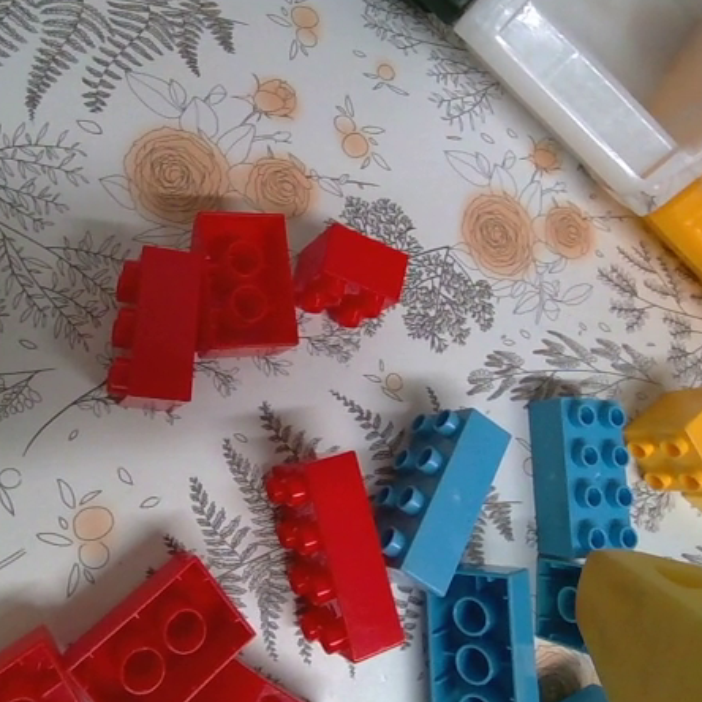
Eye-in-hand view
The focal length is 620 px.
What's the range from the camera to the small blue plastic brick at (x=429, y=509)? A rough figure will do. 8 in
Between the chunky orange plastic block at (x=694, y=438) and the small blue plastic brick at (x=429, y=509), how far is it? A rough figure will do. 5 in
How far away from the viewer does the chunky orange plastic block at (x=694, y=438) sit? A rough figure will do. 10 in
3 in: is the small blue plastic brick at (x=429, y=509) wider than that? no
